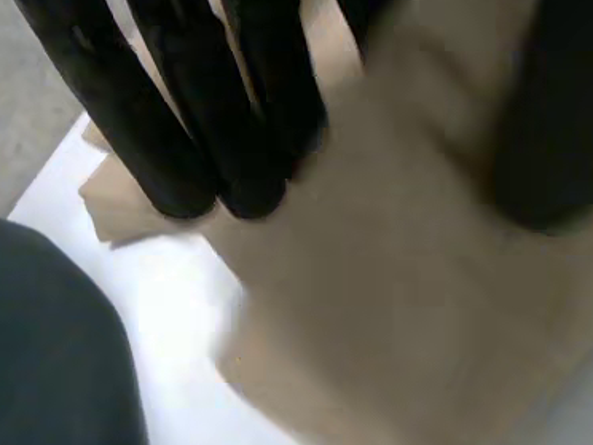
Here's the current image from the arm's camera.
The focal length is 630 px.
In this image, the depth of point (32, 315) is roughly 28.0 cm.
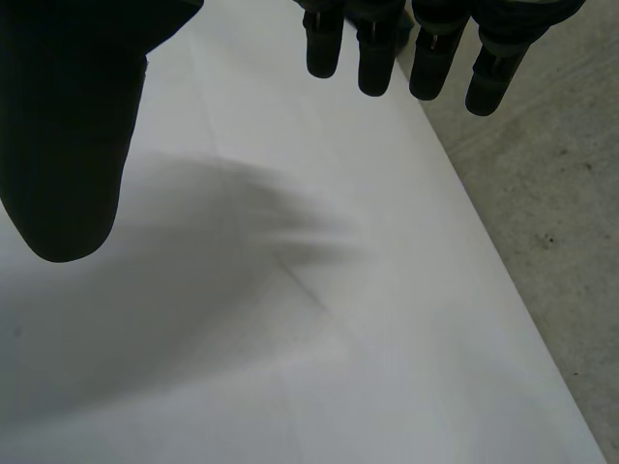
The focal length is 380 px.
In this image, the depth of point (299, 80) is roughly 35.0 cm.
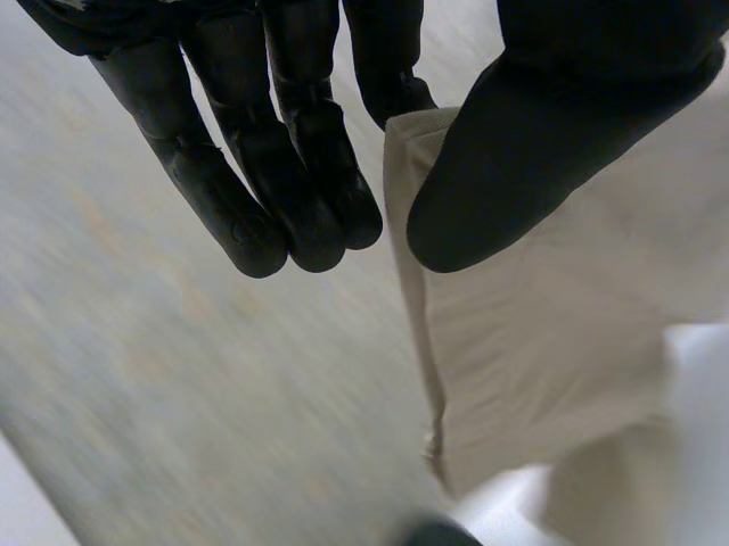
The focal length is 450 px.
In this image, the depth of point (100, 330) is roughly 54.7 cm.
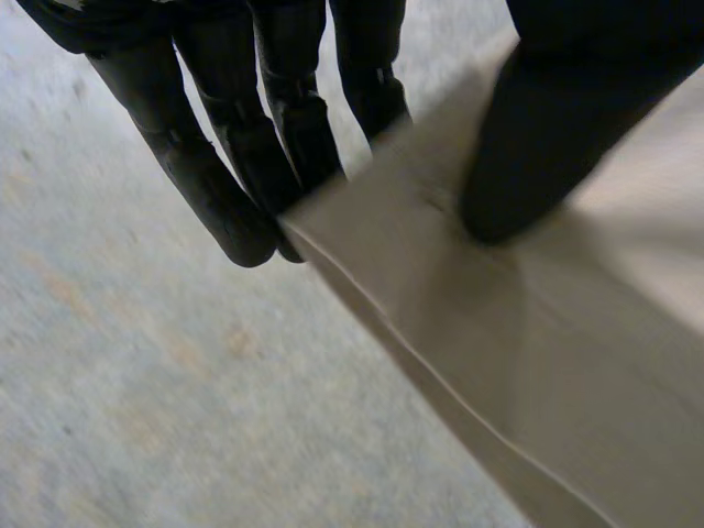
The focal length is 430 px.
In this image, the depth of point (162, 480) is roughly 45.7 cm.
